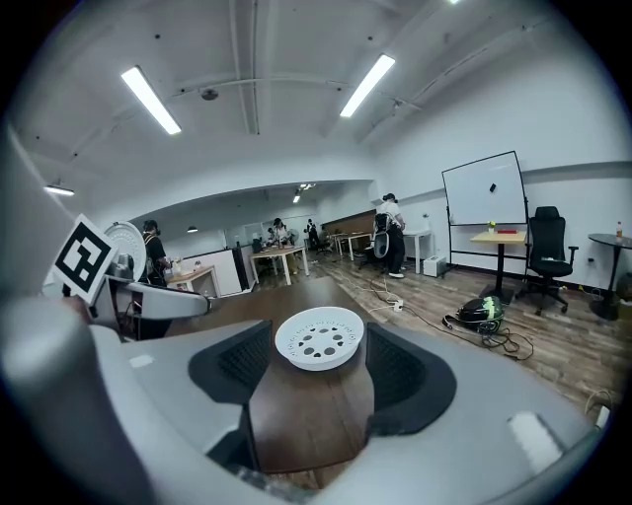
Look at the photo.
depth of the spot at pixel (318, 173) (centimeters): 300.4
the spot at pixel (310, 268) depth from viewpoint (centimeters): 416.4
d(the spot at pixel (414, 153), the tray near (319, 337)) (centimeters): 335.0
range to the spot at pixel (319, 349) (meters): 0.320
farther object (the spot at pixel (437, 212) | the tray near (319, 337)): spot at pixel (437, 212)
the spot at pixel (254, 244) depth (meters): 4.205
